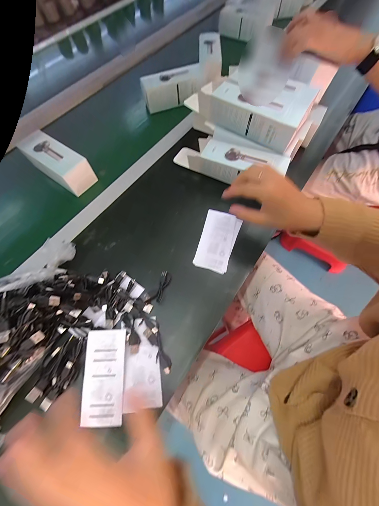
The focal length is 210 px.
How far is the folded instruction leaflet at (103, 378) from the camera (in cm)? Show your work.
Opposite edges: (105, 329), (100, 428)
Actual span ≈ 13.9 cm
Apparent span = √((105 − 100)² + (428 − 329)²) = 99 px
Distance from the camera = focal length × actual span ÷ apparent span = 210 × 13.9 ÷ 99 = 29.5 cm
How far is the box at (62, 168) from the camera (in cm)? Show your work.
Opposite edges: (25, 138), (92, 186)
Actual span ≈ 17.8 cm
Apparent span = √((92 − 25)² + (186 − 138)²) = 82 px
Distance from the camera = focal length × actual span ÷ apparent span = 210 × 17.8 ÷ 82 = 45.6 cm
